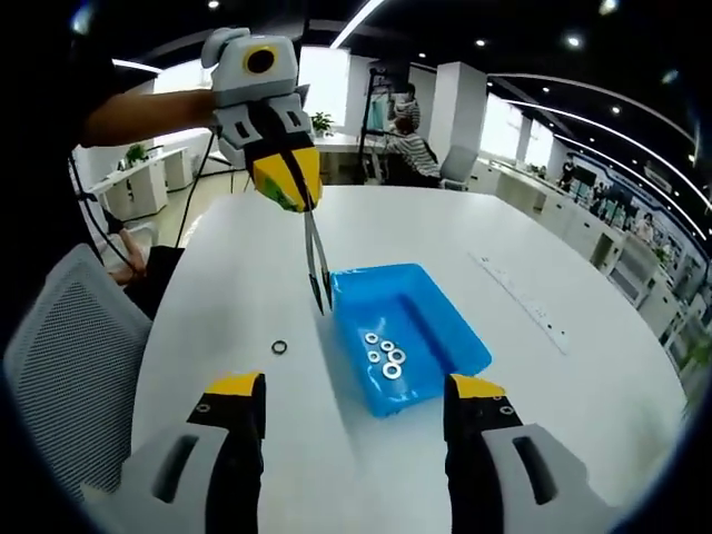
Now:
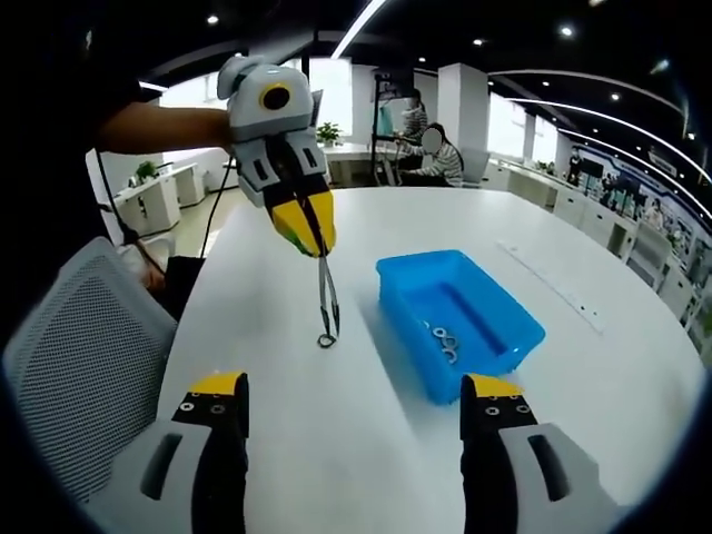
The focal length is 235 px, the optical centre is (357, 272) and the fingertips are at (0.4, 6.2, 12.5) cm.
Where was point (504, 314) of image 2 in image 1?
[454, 333]
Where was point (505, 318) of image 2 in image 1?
[455, 336]
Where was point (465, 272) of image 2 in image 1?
[421, 285]
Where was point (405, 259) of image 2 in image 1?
[360, 273]
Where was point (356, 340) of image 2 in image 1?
[306, 349]
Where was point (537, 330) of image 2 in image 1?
[484, 354]
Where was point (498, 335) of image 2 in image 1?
[448, 352]
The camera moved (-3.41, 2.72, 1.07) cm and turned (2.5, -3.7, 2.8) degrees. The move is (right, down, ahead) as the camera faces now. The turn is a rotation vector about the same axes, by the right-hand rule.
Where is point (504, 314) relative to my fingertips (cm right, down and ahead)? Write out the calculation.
Match in image 1: (454, 333)
Lens distortion: too large to triangulate
Depth by eye ≈ 21.8 cm
Right of the camera ≈ 16.0 cm
Down from the camera ≈ 4.6 cm
Offset = (right, down, depth) - fingertips = (16.0, 4.6, 21.8) - (0.4, 6.2, 12.5) = (15.6, -1.6, 9.3) cm
Between the fingers? no
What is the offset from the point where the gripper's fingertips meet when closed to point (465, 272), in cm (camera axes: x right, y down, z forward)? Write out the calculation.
Match in image 1: (421, 285)
Lens distortion: too large to triangulate
Depth by eye ≈ 28.0 cm
Right of the camera ≈ 13.9 cm
Down from the camera ≈ 0.0 cm
Offset = (right, down, depth) - fingertips = (13.9, 0.0, 28.0) - (0.4, 6.2, 12.5) = (13.5, -6.2, 15.5) cm
Between the fingers? no
